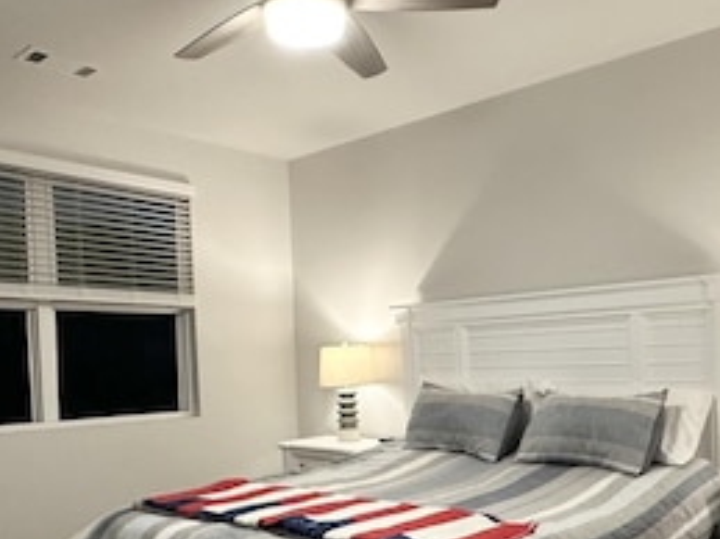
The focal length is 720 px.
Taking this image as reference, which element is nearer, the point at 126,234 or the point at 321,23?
the point at 321,23

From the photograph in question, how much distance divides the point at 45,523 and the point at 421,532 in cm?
249

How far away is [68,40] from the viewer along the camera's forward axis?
332cm

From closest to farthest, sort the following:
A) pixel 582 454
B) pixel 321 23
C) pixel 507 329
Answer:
1. pixel 321 23
2. pixel 582 454
3. pixel 507 329

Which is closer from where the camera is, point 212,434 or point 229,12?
point 229,12

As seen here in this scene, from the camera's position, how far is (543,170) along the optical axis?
3.70 metres

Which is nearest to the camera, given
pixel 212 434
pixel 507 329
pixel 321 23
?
pixel 321 23

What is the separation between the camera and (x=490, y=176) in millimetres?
3923

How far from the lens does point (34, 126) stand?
3.95 meters

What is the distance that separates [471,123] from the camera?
4.04m

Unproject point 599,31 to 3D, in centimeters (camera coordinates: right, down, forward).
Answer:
(103, -97, 319)

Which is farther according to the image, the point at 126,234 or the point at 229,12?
the point at 126,234

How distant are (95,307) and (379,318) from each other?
1.57m

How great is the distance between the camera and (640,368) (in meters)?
3.13

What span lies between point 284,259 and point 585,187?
2.15m

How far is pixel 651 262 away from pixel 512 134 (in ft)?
3.37

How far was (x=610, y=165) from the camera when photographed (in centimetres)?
344

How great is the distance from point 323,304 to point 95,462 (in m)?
1.67

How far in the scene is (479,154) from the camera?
398 centimetres

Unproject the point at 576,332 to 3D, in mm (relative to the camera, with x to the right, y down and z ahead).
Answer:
(1055, 317, 3390)

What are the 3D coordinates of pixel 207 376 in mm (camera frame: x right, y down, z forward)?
(-894, 680, 4420)

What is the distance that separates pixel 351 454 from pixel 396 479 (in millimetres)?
901

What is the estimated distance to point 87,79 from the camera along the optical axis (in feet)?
12.3
